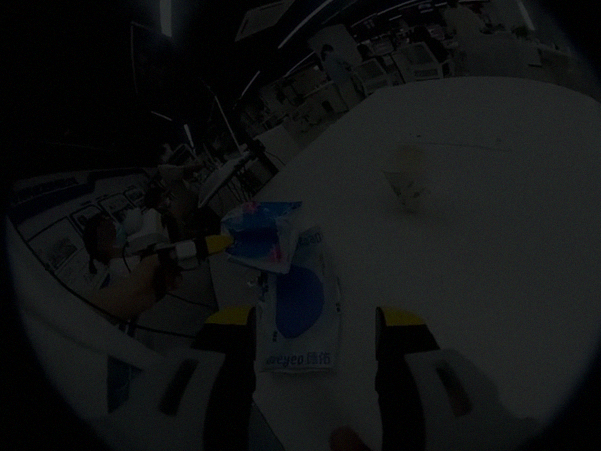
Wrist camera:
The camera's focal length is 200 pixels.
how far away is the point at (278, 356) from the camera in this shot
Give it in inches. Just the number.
8.1
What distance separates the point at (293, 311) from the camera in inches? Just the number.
9.8
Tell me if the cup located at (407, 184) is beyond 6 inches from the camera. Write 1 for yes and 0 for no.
1
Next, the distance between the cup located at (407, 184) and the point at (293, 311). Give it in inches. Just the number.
8.9
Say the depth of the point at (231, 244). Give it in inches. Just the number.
11.7
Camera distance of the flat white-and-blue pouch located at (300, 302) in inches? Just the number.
9.9
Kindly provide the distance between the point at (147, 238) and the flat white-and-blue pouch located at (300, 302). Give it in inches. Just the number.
9.9
